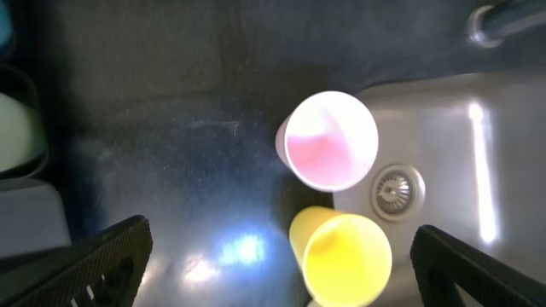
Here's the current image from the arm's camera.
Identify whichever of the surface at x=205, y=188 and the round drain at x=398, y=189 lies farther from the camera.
round drain at x=398, y=189
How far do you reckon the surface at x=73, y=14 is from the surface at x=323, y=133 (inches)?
10.4
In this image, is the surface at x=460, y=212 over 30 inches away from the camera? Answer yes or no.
No
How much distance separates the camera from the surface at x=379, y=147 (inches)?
12.8
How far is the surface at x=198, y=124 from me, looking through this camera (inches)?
10.8
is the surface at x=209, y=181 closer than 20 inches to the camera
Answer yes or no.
Yes
